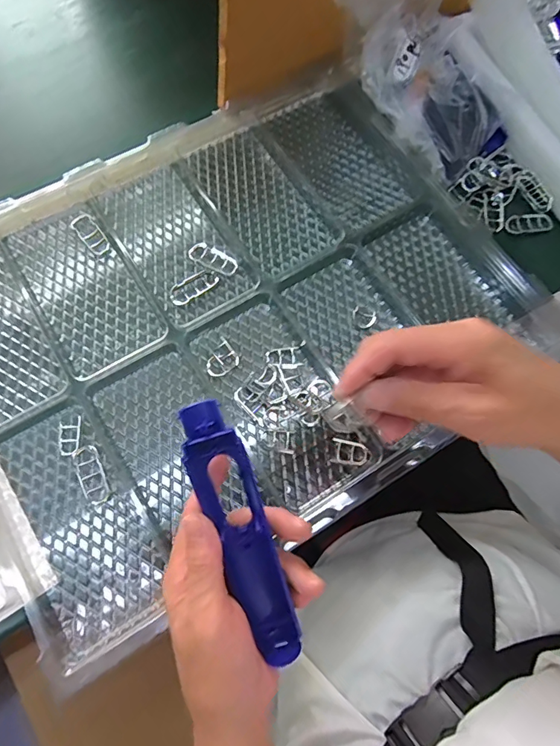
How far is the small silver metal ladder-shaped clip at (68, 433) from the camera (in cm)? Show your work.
Edges: (73, 415), (69, 457)
Real span ≈ 3.8 cm
Span in the image = √((73 - 69)² + (457 - 415)²) = 42 px
Focal length ≈ 440 px
Depth = focal length · real span / span in the image = 440 · 3.8 / 42 = 39.8 cm
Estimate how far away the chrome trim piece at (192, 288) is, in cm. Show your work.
Edges: (171, 300), (217, 273)
Real span ≈ 5.5 cm
Span in the image = √((217 - 171)² + (300 - 273)²) = 53 px
Depth = focal length · real span / span in the image = 440 · 5.5 / 53 = 45.7 cm
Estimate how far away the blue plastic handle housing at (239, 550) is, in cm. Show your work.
Edges: (195, 403), (289, 664)
Real span ≈ 17.9 cm
Span in the image = √((289 - 195)² + (664 - 403)²) = 277 px
Depth = focal length · real span / span in the image = 440 · 17.9 / 277 = 28.4 cm
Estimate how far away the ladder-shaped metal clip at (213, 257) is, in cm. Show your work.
Edges: (190, 248), (237, 271)
Real span ≈ 5.4 cm
Span in the image = √((237 - 190)² + (271 - 248)²) = 52 px
Depth = focal length · real span / span in the image = 440 · 5.4 / 52 = 45.7 cm
